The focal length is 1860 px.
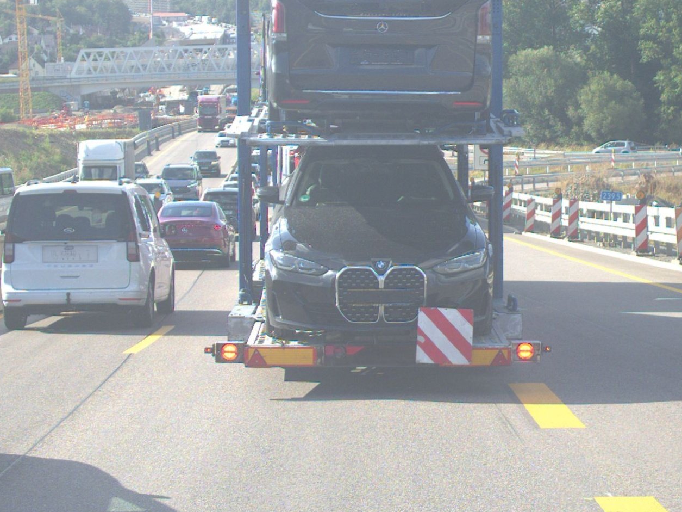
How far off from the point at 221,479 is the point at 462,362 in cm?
395

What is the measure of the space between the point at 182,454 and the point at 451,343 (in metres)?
3.03

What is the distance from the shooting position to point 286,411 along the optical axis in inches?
550

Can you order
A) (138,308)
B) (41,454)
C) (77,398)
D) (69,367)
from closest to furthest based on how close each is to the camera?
(41,454), (77,398), (69,367), (138,308)

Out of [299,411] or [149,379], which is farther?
[149,379]

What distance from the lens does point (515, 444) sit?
38.8ft

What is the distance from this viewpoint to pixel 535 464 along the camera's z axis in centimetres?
1103

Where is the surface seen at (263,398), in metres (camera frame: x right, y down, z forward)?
(-0.61, 1.10, 14.56)

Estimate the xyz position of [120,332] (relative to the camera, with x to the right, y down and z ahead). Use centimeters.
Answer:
(-263, 90, 2236)

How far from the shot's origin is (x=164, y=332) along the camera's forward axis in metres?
22.4

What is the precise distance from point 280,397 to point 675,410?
3117 millimetres

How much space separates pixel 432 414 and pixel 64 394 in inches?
140

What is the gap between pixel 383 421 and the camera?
13.1m

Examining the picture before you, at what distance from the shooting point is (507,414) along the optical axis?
13.5 meters

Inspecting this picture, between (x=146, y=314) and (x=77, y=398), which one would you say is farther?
(x=146, y=314)

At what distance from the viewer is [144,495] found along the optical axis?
398 inches

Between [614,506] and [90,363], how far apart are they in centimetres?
975

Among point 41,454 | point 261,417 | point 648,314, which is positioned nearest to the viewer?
point 41,454

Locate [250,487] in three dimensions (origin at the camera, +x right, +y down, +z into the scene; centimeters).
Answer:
(-50, 126, 1025)

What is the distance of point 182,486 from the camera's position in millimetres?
10426

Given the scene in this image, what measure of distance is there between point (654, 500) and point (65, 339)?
504 inches

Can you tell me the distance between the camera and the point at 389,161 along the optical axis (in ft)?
52.2

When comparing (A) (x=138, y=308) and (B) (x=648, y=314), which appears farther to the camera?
(B) (x=648, y=314)
